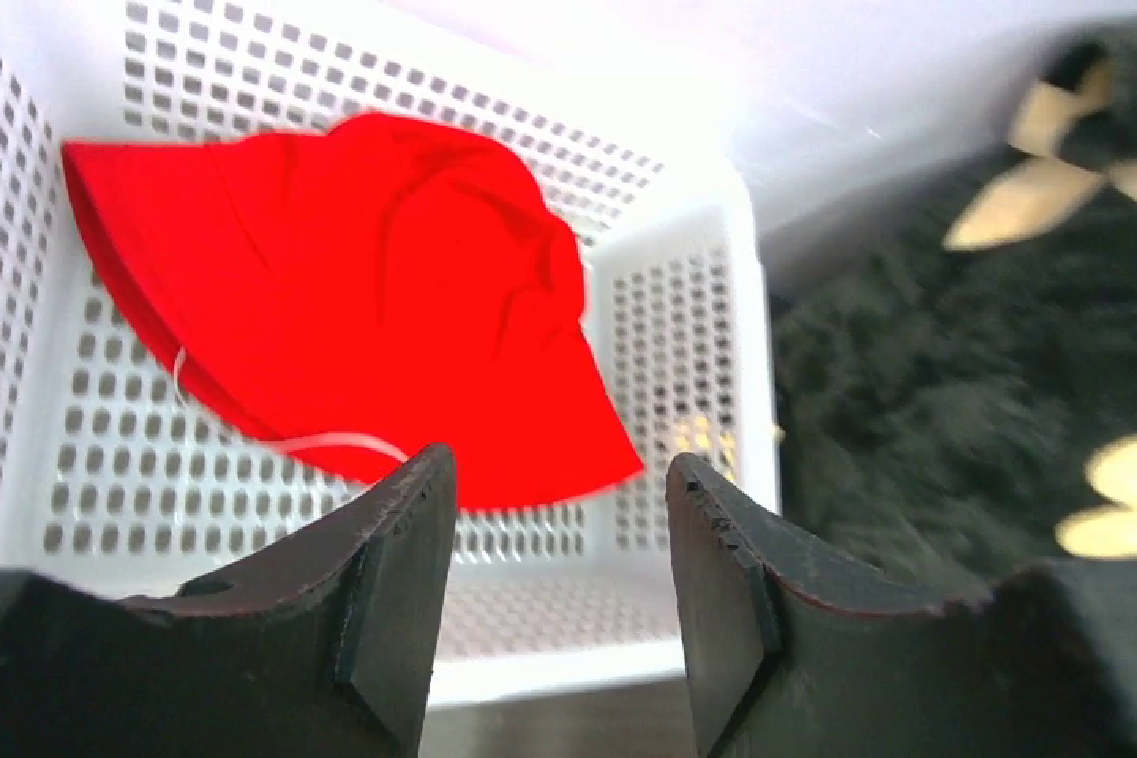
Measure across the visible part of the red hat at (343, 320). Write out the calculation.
True span ≈ 21.5 cm
Edges: (143, 341), (586, 296)
Apparent span = sqrt((586 - 143)^2 + (341 - 296)^2) = 445 px
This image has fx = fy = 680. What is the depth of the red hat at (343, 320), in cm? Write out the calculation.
Distance = focal length * true span / apparent span = 680 * 21.5 / 445 = 32.9 cm
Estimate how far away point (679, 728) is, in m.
0.411
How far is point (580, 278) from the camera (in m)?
0.383
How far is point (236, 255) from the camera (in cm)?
29.3
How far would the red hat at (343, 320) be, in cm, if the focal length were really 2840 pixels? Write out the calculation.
Distance = focal length * true span / apparent span = 2840 * 21.5 / 445 = 137.2 cm
